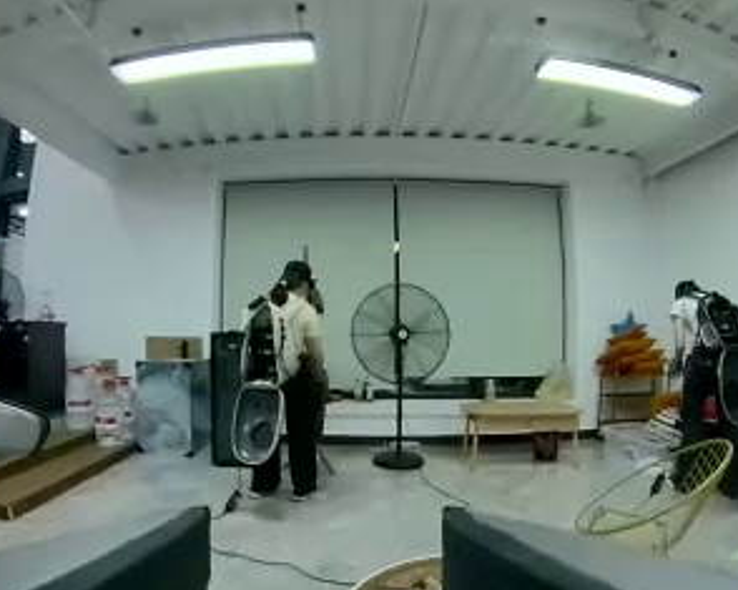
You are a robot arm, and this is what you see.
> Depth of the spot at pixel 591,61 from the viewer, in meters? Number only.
1.77
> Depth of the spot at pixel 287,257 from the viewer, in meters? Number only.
3.51
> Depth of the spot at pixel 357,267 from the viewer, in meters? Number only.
3.52
